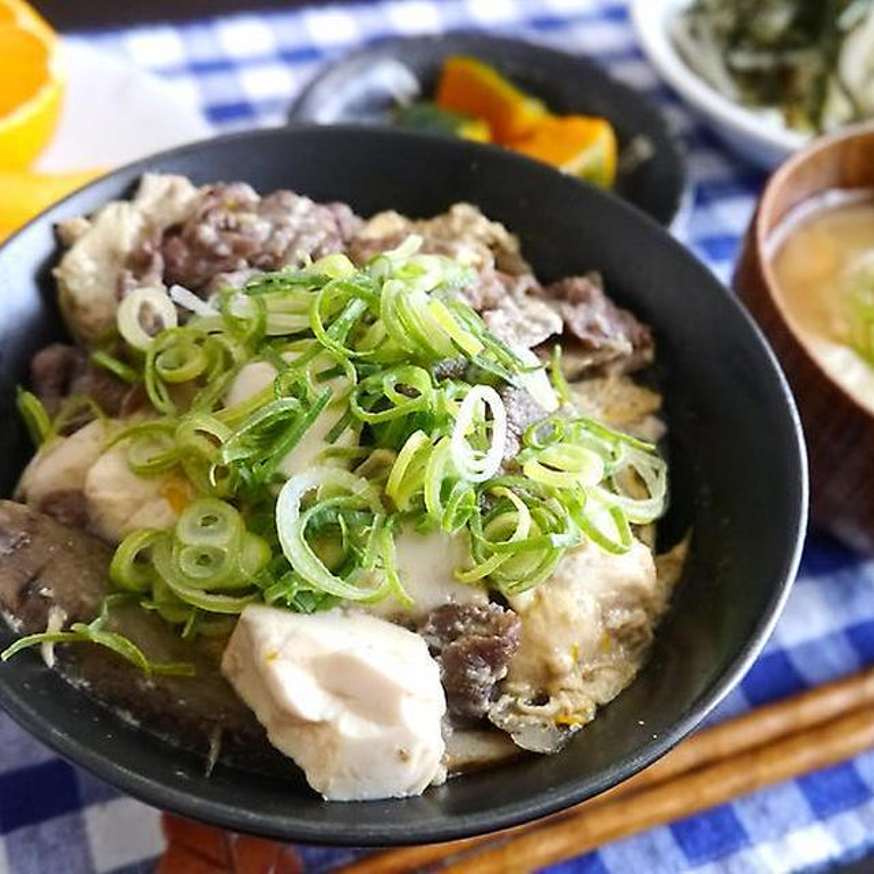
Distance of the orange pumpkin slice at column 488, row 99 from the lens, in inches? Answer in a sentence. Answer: Looking through the camera, the orange pumpkin slice at column 488, row 99 is about 18.6 inches away.
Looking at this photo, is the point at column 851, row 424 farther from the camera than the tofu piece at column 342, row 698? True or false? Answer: True
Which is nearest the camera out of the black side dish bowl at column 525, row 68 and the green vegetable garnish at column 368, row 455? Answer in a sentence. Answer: Between the black side dish bowl at column 525, row 68 and the green vegetable garnish at column 368, row 455, the one more in the foreground is the green vegetable garnish.
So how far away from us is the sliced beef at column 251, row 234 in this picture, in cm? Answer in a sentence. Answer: The camera sees the sliced beef at column 251, row 234 at a depth of 35.0 centimetres.
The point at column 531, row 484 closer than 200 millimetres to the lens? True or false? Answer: False
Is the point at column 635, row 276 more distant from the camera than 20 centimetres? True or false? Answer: True
